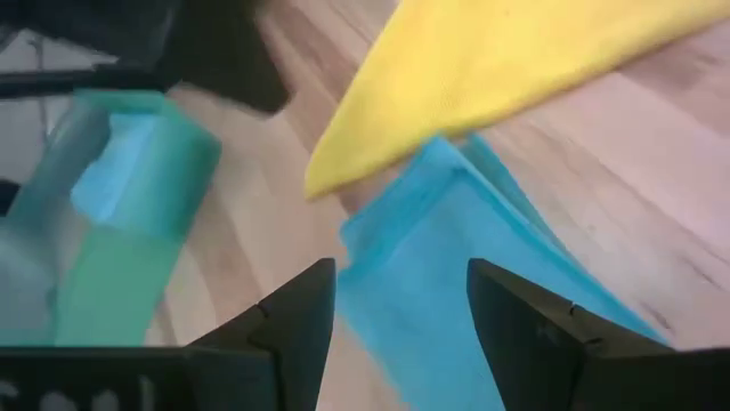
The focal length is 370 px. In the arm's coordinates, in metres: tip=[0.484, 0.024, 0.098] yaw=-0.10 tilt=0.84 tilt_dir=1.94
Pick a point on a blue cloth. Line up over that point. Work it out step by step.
Blue cloth: at (452, 215)
Going straight down, the gripper lands at: (475, 307)
Offset right in the image ≈ 0.000 m
Offset up in the image ≈ 0.042 m
Image right, in the arm's axes = (cos(yaw), sin(yaw)) = (cos(-0.10), sin(-0.10)) = (0.995, -0.100)
Image up, in the arm's axes = (-sin(yaw), cos(yaw)) = (0.100, 0.995)
Move = offset right · image right + offset up · image up = 0.000 · (0.995, -0.100) + 0.042 · (0.100, 0.995) = (0.004, 0.042) m
Goal = tip + move = (0.484, 0.024) + (0.004, 0.042) = (0.488, 0.066) m
Length of the move = √(0.004² + 0.042²) = 0.042 m
Lined up before moving (within 0.02 m)? 0.042 ≥ 0.02, so no
